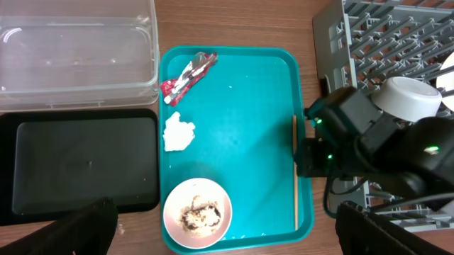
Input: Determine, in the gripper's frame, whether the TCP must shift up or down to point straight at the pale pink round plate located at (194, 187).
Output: down
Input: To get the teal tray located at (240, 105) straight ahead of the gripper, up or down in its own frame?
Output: down
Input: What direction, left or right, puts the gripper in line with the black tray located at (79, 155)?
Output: left
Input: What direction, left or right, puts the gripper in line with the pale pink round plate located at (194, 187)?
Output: left
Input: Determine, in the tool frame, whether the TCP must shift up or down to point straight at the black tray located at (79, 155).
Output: down
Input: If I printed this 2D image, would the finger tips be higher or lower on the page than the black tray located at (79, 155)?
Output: lower
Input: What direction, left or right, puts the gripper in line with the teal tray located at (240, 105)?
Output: right
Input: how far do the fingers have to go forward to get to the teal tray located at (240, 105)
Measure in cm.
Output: 39.8 cm
